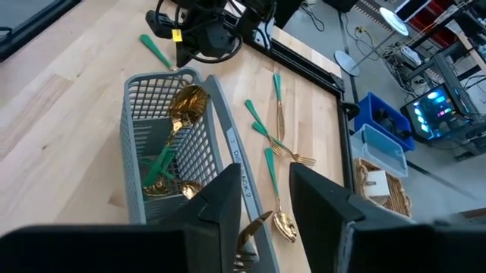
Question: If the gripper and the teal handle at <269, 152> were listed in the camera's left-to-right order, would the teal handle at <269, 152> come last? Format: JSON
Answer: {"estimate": "yes"}

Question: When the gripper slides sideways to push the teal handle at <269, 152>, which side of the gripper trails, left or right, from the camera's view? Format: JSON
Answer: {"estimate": "left"}

